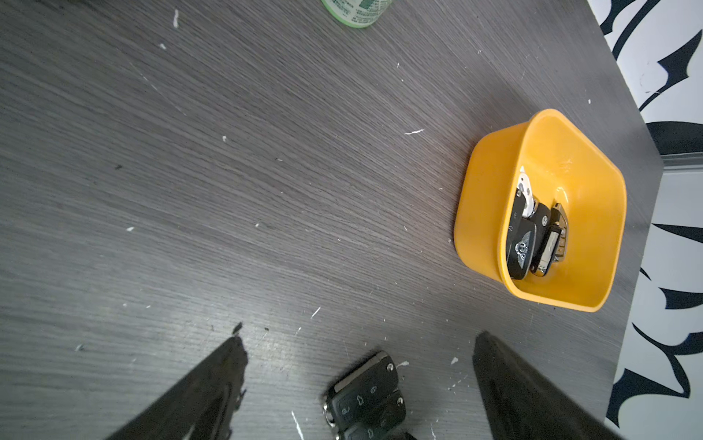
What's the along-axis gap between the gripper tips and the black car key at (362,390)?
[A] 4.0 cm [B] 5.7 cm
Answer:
[B] 5.7 cm
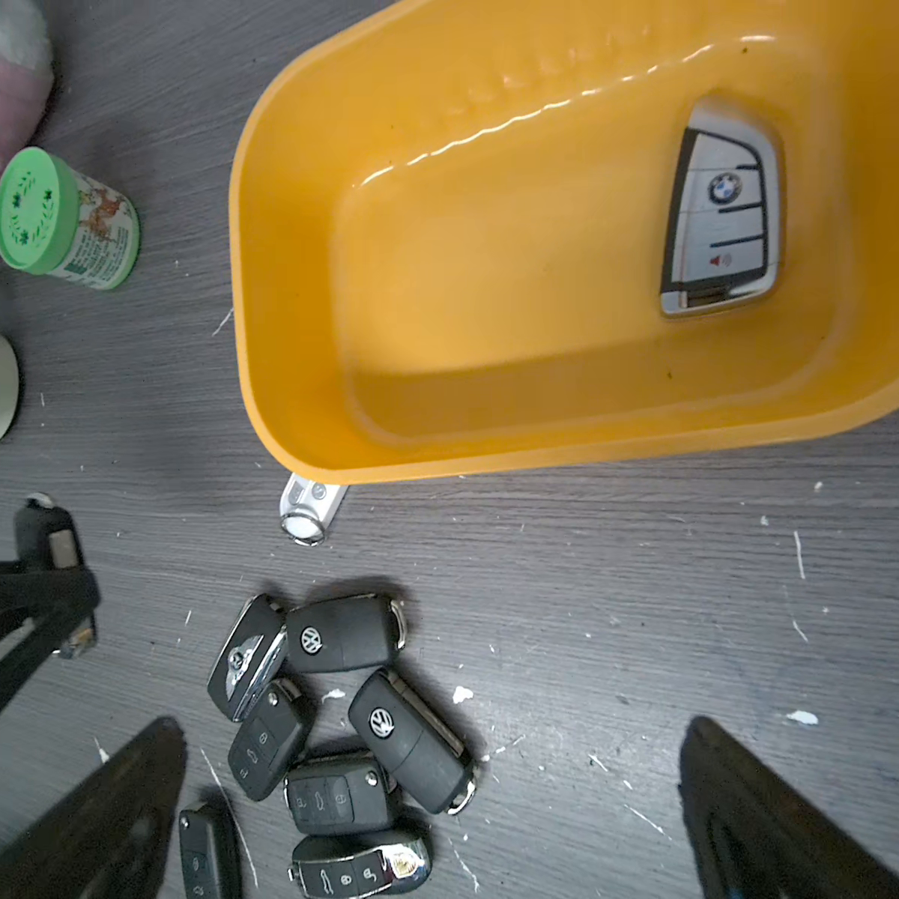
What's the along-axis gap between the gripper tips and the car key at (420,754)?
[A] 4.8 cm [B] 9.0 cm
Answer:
[B] 9.0 cm
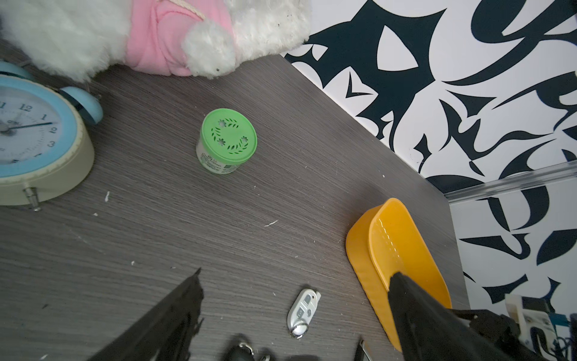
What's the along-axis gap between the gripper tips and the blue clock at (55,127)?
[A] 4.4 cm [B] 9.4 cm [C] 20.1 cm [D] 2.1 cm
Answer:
[B] 9.4 cm
